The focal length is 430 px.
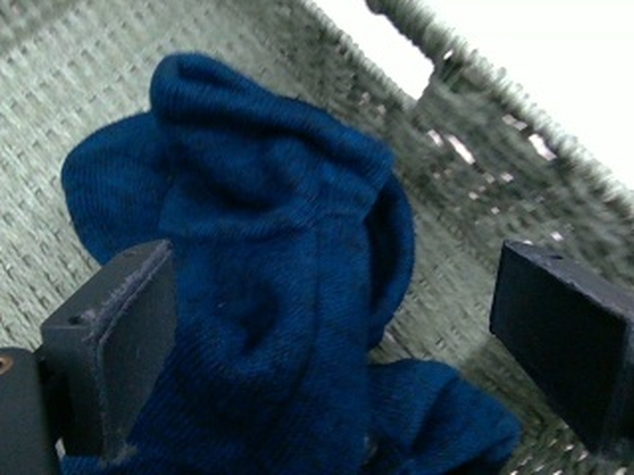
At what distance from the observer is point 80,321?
0.206 ft

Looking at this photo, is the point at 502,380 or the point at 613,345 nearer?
the point at 613,345

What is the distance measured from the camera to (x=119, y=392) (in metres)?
0.07

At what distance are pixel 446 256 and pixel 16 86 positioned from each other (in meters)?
0.26

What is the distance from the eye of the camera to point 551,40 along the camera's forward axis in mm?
255

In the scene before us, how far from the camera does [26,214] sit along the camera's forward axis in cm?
22.6

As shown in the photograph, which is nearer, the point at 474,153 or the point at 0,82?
the point at 474,153

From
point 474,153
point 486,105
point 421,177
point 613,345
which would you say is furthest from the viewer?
point 421,177

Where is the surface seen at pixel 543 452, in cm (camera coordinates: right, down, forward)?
(10.5, 9.9, 20.2)

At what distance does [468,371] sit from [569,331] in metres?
0.15

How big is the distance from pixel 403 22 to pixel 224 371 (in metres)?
0.12

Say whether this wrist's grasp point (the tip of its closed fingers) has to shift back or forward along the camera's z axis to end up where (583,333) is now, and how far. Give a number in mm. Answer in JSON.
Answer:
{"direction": "back", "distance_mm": 40}

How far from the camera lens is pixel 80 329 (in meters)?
0.06

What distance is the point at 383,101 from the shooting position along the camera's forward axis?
7.27 inches

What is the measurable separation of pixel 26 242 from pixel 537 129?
24.2 centimetres

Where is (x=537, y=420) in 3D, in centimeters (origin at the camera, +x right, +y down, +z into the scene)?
(10.6, 8.8, 21.1)

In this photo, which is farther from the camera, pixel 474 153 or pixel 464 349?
pixel 464 349

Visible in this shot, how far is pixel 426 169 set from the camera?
7.83 inches

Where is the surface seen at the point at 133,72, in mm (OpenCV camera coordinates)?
(-106, -95, 242)

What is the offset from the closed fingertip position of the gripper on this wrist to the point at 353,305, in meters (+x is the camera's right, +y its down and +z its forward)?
(0.007, 0.014, 0.021)

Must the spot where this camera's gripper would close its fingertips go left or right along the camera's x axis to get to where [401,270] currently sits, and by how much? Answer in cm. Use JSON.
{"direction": "right", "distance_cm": 2.6}

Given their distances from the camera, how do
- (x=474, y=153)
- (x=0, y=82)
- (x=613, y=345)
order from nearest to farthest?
(x=613, y=345) < (x=474, y=153) < (x=0, y=82)

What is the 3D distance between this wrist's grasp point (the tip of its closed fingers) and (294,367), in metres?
0.03

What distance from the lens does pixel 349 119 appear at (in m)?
0.23

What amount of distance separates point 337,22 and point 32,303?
203 mm

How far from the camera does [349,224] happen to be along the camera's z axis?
5.71 inches
